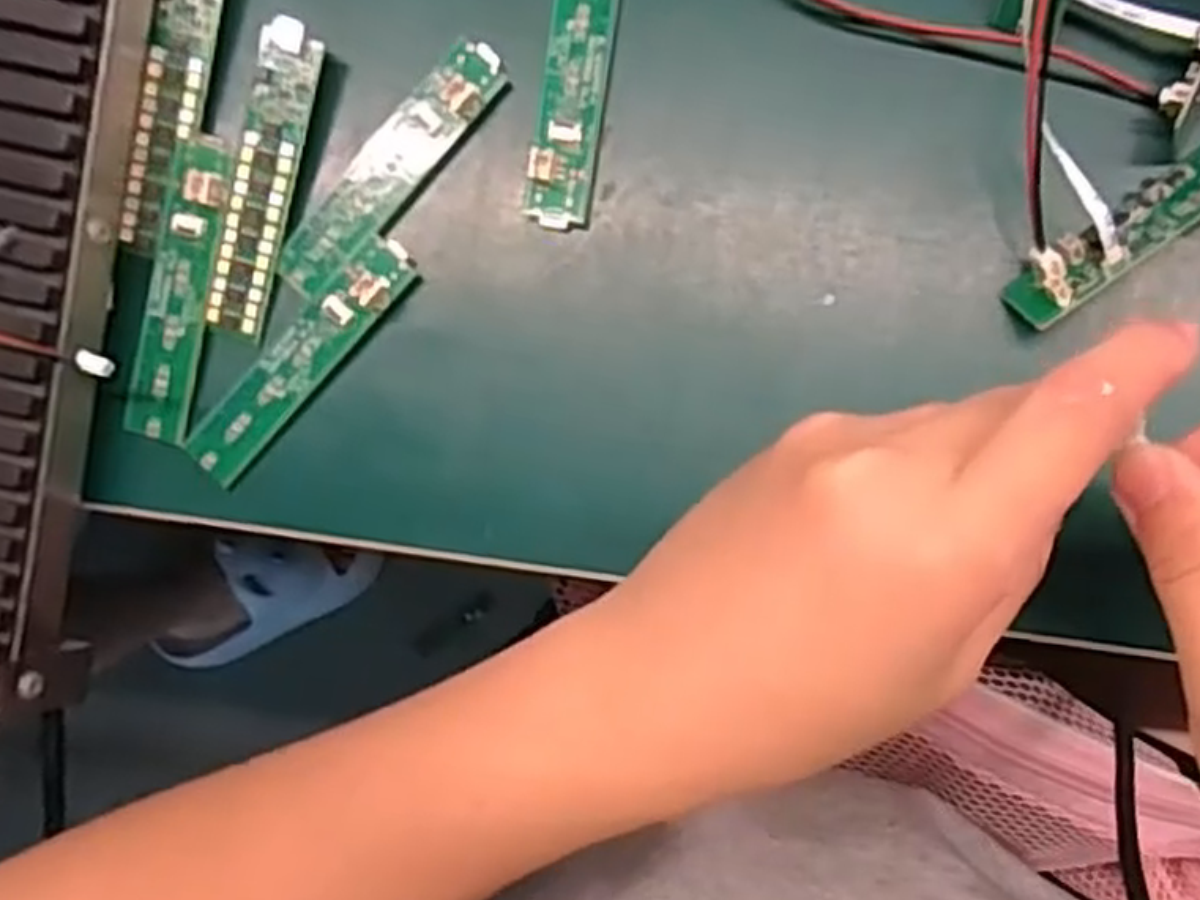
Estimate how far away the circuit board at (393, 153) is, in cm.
30.6
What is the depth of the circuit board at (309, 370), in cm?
31.2
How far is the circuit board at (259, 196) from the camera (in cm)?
30.6
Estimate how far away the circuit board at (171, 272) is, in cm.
30.9
